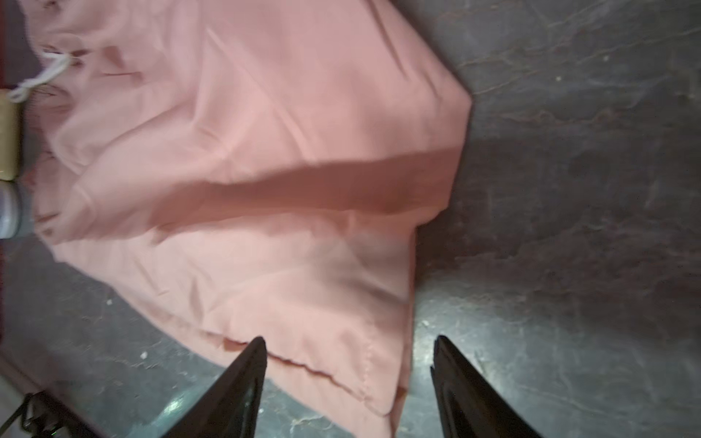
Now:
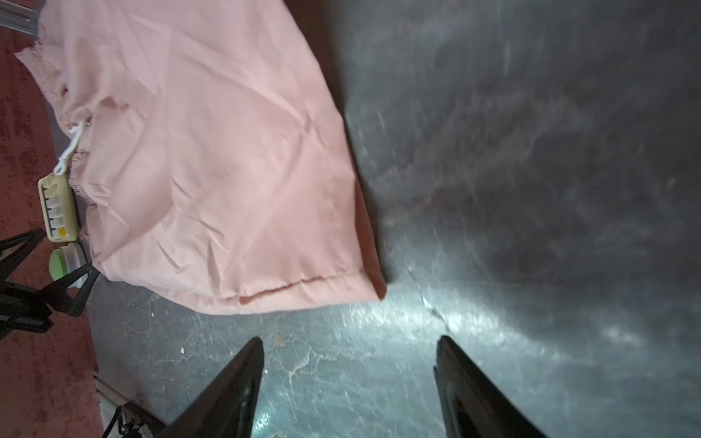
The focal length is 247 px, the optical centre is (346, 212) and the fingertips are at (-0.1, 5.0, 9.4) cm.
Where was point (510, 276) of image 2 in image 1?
[594, 400]
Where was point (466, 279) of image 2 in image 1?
[543, 388]
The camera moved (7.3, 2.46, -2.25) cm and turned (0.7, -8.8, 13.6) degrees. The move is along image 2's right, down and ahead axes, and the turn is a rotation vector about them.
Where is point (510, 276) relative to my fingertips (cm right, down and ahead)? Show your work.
Match in image 1: (594, 400)
Lens distortion: small
Corrected for the turn = (594, 400) rotated by (-0.7, 8.8, -13.6) degrees = (739, 363)
Disparity in x = 739 - 510 = 229 px
Pixels from centre = 739 - 346 = 393 px
Depth = (focal length * move right - pixels from centre * move ahead) / disparity = (247 * 7.3 - 393 * (-2.25)) / 229 = (1803.1 - (-884.25)) / 229 = 2687.35 / 229 = 11.7 cm
Right of the camera ~ 7.8 cm
Down from the camera ~ 2.8 cm
From the fingertips = (right, down, depth) - fingertips = (7.8, 2.8, 11.7) - (-0.1, 5.0, 9.4) = (7.9, -2.2, 2.3) cm
Between the fingers? no
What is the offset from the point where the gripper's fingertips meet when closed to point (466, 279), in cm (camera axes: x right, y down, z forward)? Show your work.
Match in image 1: (543, 388)
Lens distortion: small
Corrected for the turn = (543, 388) rotated by (-0.7, 8.8, -13.6) degrees = (662, 358)
Disparity in x = 662 - 466 = 196 px
Pixels from centre = 662 - 346 = 316 px
Depth = (focal length * move right - pixels from centre * move ahead) / disparity = (247 * 7.3 - 316 * (-2.25)) / 196 = (1803.1 - (-711)) / 196 = 2514.1 / 196 = 12.8 cm
Right of the camera ~ 6.2 cm
Down from the camera ~ 3.2 cm
From the fingertips = (right, down, depth) - fingertips = (6.2, 3.2, 12.8) - (-0.1, 5.0, 9.4) = (6.3, -1.8, 3.4) cm
Between the fingers? no
